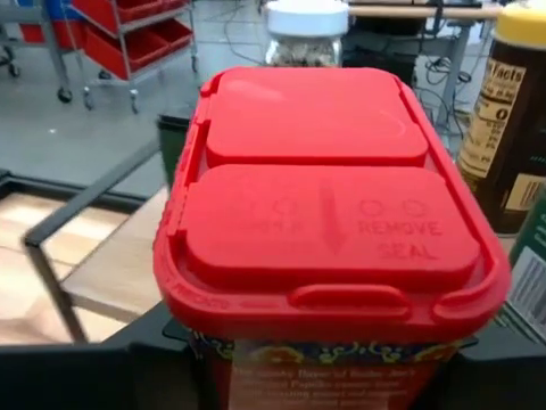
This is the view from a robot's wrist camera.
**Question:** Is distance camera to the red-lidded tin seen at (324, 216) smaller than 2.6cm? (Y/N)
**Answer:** N

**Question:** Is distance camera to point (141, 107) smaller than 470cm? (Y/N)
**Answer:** Y

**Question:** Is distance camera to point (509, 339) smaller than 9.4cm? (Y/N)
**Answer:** Y

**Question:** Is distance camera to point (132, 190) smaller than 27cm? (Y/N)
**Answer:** N

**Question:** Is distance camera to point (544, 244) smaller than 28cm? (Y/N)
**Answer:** Y

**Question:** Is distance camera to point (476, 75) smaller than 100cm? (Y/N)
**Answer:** N

